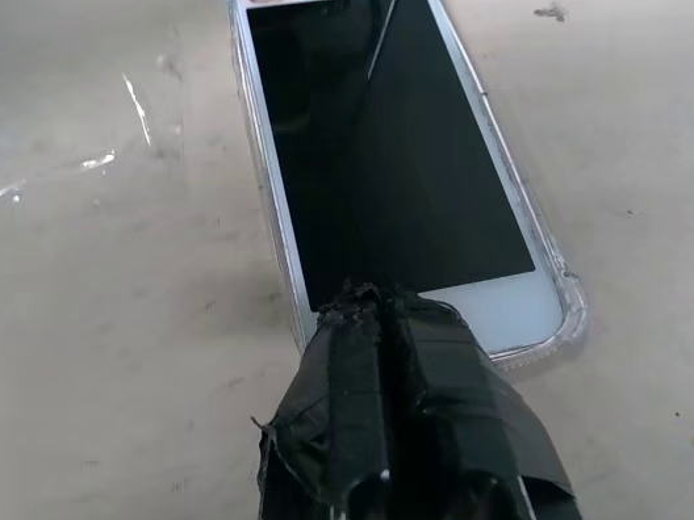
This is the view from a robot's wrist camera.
closer to camera (point 672,5 vs point 142,261): Point 142,261.
real distance point 627,108 to point 477,246: 6 cm.
deeper of point 419,418 and point 477,246: Point 477,246.
camera range to point 201,440: 10 cm.
measured depth of point 627,108: 14 cm.
